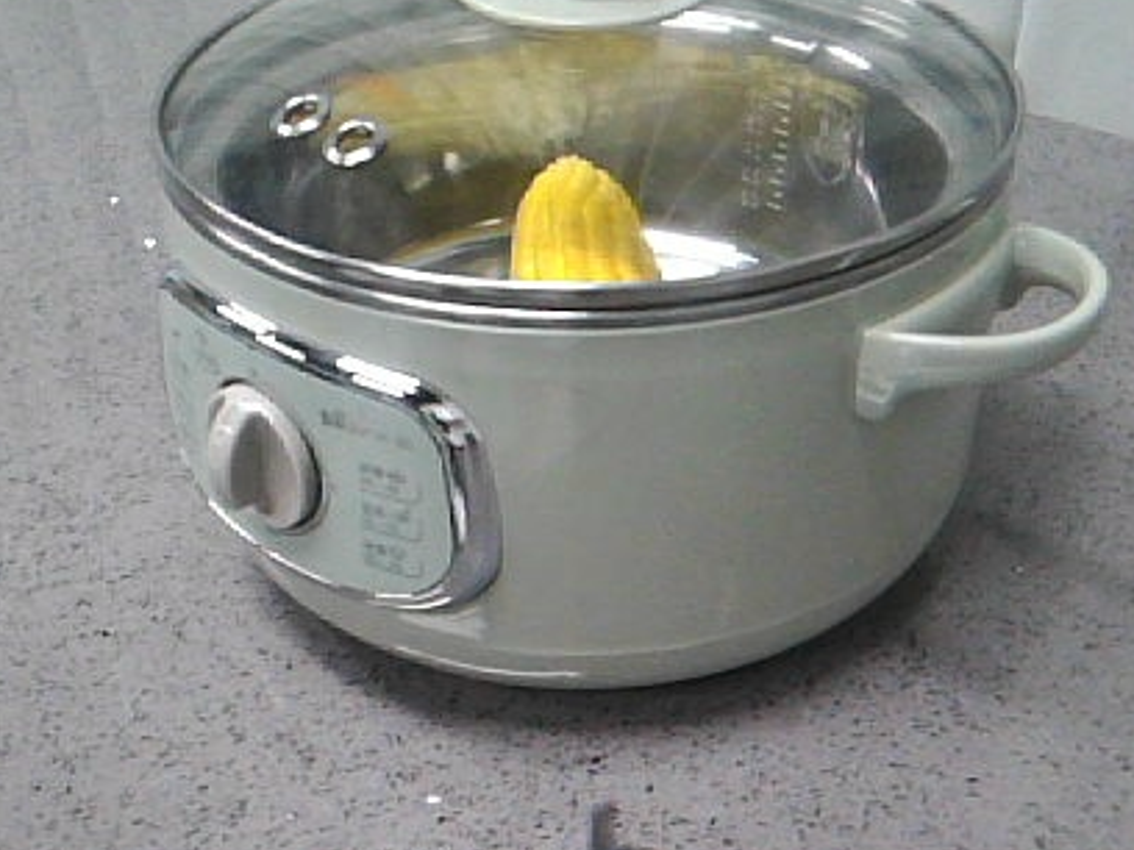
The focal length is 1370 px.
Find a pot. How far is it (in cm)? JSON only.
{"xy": [512, 479], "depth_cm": 32.6}
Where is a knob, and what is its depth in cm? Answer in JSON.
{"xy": [259, 451], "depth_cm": 34.5}
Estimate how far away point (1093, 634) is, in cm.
42.2
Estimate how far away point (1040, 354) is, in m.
0.321
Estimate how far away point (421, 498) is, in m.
0.331
